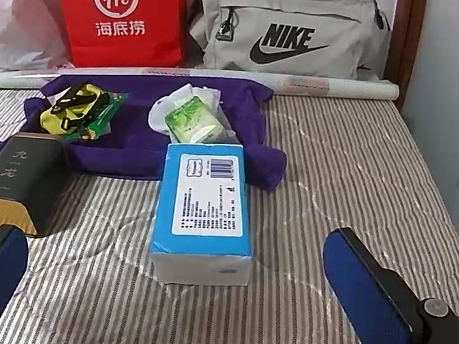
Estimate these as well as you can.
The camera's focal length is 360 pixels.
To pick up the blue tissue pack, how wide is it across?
I'd say 8.9 centimeters.
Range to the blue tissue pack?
The camera is 30.8 centimeters from the blue tissue pack.
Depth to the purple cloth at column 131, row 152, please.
It's 45.4 centimeters away.
